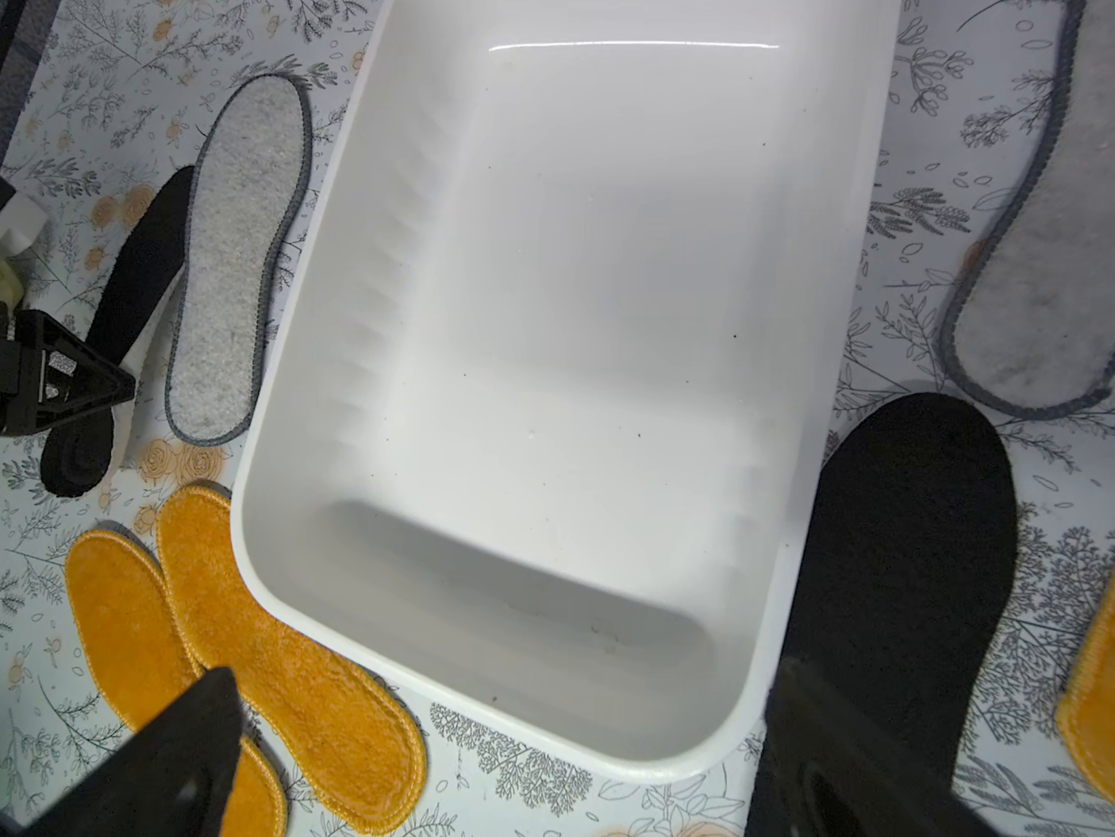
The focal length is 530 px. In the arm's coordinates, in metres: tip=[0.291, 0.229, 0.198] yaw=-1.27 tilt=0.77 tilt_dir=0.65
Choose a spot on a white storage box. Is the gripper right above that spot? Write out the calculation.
White storage box: pixel (531, 464)
Going straight down, the gripper lands at: (619, 595)
Error right in the image ≈ -0.043 m
Error up in the image ≈ 0.061 m
Image right, in the arm's axes = (cos(yaw), sin(yaw)) = (cos(-1.27), sin(-1.27)) = (0.296, -0.955)
Image up, in the arm's axes = (-sin(yaw), cos(yaw)) = (0.955, 0.296)
Move = error right · image right + error up · image up = -0.043 · (0.296, -0.955) + 0.061 · (0.955, 0.296) = (0.046, 0.059) m
Goal = tip + move = (0.291, 0.229) + (0.046, 0.059) = (0.337, 0.288) m
Length of the move = √(0.046² + 0.059²) = 0.075 m
Lined up (within 0.02 m)? 0.075 ≥ 0.02, so no
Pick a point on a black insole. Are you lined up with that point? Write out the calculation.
Black insole: pixel (907, 570)
Going straight down, the gripper lands at: (619, 595)
Error right in the image ≈ 0.122 m
Error up in the image ≈ 0.013 m
Image right, in the arm's axes = (cos(yaw), sin(yaw)) = (cos(-1.27), sin(-1.27)) = (0.296, -0.955)
Image up, in the arm's axes = (-sin(yaw), cos(yaw)) = (0.955, 0.296)
Move = error right · image right + error up · image up = 0.122 · (0.296, -0.955) + 0.013 · (0.955, 0.296) = (0.049, -0.113) m
Goal = tip + move = (0.291, 0.229) + (0.049, -0.113) = (0.340, 0.116) m
Length of the move = √(0.049² + (-0.113)²) = 0.123 m
Lined up (within 0.02 m)? 0.123 ≥ 0.02, so no
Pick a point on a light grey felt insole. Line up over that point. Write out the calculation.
Light grey felt insole: pixel (251, 166)
Going straight down, the gripper lands at: (619, 595)
Error right in the image ≈ -0.261 m
Error up in the image ≈ 0.281 m
Image right, in the arm's axes = (cos(yaw), sin(yaw)) = (cos(-1.27), sin(-1.27)) = (0.296, -0.955)
Image up, in the arm's axes = (-sin(yaw), cos(yaw)) = (0.955, 0.296)
Move = error right · image right + error up · image up = -0.261 · (0.296, -0.955) + 0.281 · (0.955, 0.296) = (0.191, 0.332) m
Goal = tip + move = (0.291, 0.229) + (0.191, 0.332) = (0.482, 0.561) m
Length of the move = √(0.191² + 0.332²) = 0.383 m
Already lined up (within 0.02 m)? 0.383 ≥ 0.02, so no
